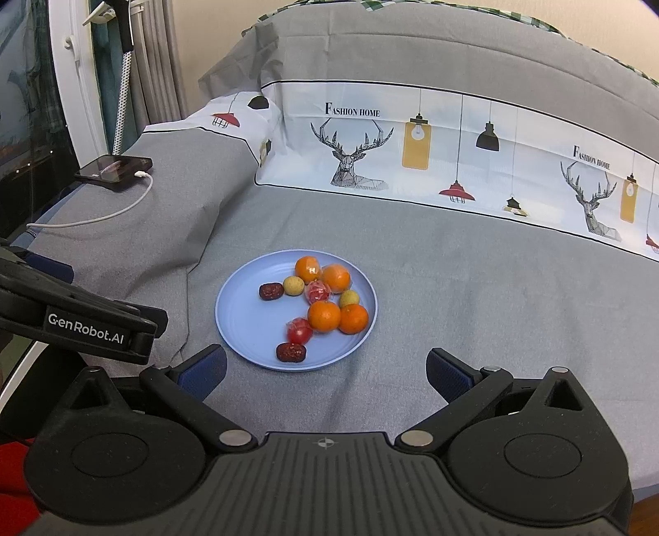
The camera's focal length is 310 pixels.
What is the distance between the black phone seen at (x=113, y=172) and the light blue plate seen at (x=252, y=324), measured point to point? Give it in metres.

The black phone seen at (x=113, y=172) and the light blue plate seen at (x=252, y=324) sit about 0.315 metres from each other.

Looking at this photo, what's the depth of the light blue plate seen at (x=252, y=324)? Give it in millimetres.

The light blue plate seen at (x=252, y=324) lies at roughly 373 millimetres from the camera.

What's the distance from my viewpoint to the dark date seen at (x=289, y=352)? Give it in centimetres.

Measured from the camera, the dark date seen at (x=289, y=352) is 32.4 centimetres away.

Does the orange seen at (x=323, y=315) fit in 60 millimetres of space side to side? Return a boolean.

True

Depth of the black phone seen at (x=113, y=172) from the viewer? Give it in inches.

Looking through the camera, the black phone seen at (x=113, y=172) is about 14.2 inches away.

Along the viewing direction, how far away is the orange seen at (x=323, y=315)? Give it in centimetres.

From where the picture was taken, the orange seen at (x=323, y=315) is about 33.9 centimetres away.

